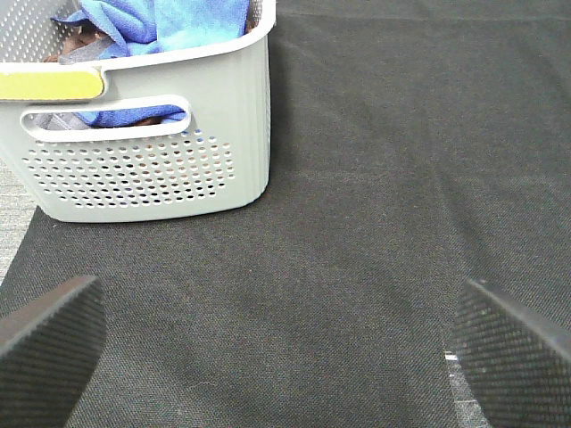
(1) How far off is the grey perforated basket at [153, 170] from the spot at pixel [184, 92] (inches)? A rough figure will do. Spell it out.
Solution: four inches
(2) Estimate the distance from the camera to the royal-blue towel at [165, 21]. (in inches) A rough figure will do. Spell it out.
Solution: twenty inches
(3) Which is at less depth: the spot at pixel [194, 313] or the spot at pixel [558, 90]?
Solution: the spot at pixel [194, 313]
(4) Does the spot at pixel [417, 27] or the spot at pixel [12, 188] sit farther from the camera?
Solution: the spot at pixel [417, 27]
